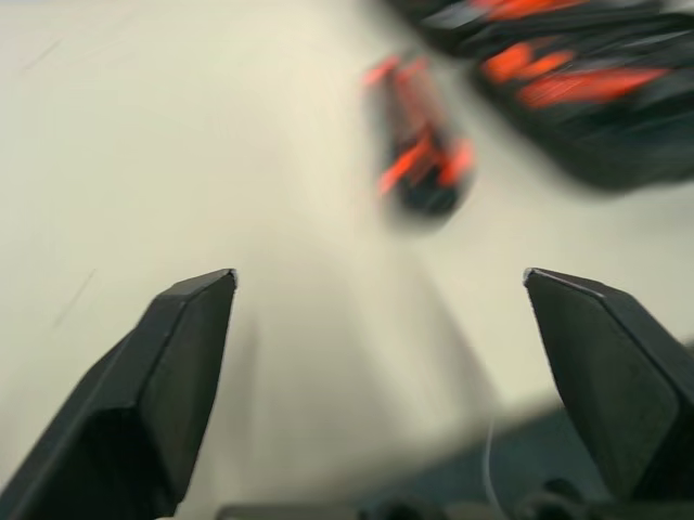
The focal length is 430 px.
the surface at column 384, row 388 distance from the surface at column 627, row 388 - 3.1 in
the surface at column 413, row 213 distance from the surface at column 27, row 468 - 6.1 in
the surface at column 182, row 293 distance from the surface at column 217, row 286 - 0.5 in
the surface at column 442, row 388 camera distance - 5.4 in
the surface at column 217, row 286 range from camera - 3.5 in
